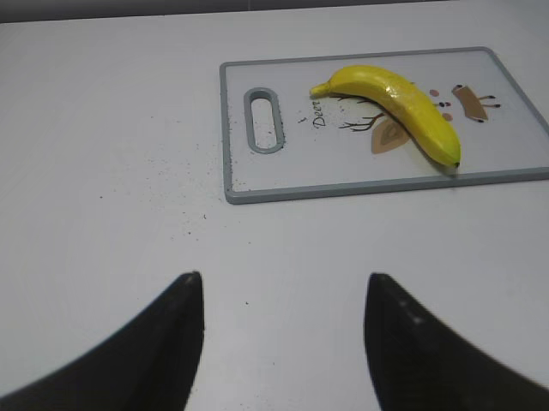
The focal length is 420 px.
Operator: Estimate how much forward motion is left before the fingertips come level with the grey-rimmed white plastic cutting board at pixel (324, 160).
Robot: For the fingertips to be even with the grey-rimmed white plastic cutting board at pixel (324, 160), the arm must advance 33.4 cm.
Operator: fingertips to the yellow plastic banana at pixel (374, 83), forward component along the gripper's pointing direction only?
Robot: To be level with the yellow plastic banana at pixel (374, 83), the gripper must still advance 39.3 cm.
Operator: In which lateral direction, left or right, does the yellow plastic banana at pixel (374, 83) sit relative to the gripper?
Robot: For alignment with the yellow plastic banana at pixel (374, 83), the direction of travel is right.
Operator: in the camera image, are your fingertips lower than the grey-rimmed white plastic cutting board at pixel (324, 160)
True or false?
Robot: True.
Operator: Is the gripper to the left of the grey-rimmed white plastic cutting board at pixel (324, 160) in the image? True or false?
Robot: true
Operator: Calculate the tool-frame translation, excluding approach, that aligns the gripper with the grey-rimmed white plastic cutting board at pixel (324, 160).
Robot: Aligning the claw with the grey-rimmed white plastic cutting board at pixel (324, 160) in the tool frame takes 4.7 cm right and 5.2 cm down.
